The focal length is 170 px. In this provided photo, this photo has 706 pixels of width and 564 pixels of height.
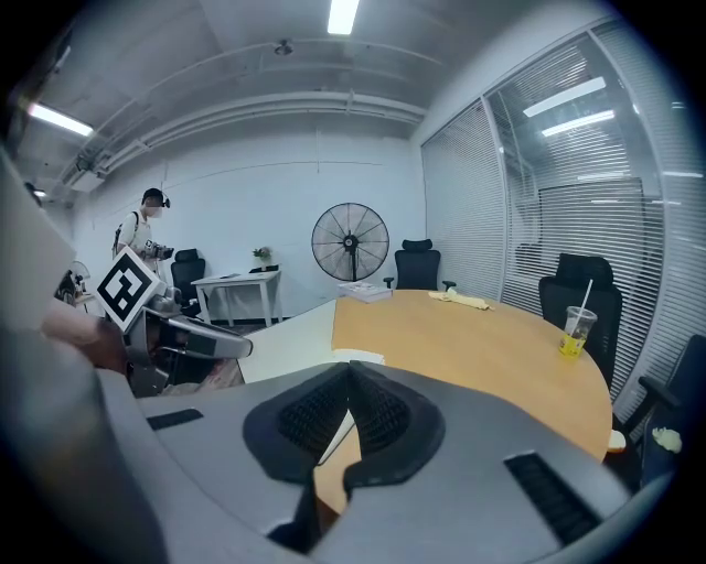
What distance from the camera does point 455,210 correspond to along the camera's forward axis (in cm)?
146.6

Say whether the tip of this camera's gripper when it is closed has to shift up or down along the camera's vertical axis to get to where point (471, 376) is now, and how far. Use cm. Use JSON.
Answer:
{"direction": "down", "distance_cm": 15.3}

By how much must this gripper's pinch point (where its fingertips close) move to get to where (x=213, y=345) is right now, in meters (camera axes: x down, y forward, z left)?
(0.020, 0.035, 0.141)

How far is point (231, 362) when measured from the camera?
1.288 meters

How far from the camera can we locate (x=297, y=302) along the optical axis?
2.157m

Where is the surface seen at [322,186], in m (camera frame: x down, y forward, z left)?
(-1.163, 1.956, 0.366)

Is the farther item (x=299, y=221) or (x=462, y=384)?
(x=299, y=221)

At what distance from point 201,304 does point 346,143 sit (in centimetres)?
276.2

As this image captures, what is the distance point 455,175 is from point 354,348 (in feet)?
6.149

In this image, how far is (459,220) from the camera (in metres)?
1.425

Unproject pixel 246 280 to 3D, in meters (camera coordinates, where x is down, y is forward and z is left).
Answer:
(0.026, 1.492, 1.037)

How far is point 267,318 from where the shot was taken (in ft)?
5.238

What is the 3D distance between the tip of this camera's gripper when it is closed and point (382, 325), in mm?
454

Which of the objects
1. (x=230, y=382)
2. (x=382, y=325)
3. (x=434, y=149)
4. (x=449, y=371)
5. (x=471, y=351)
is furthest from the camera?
(x=434, y=149)

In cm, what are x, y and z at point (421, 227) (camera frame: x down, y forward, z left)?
(-66.3, 204.7, -92.8)

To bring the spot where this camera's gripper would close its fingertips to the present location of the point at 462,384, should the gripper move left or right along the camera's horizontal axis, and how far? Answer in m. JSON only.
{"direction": "right", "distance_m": 0.224}

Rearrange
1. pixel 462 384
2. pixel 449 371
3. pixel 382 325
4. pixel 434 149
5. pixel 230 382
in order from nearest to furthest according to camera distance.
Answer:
pixel 462 384, pixel 449 371, pixel 382 325, pixel 230 382, pixel 434 149

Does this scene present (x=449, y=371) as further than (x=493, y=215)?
No

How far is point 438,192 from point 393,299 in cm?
160.3

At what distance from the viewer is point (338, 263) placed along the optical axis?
5.573 feet

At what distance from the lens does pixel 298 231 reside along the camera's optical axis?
200.0 cm

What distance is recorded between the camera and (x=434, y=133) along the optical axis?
4.843 feet

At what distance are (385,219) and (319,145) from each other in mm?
1341

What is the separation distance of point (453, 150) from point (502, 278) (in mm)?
1343

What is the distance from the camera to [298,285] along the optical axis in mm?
2118

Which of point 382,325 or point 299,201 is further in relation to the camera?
point 299,201

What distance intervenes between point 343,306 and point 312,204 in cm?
170.3
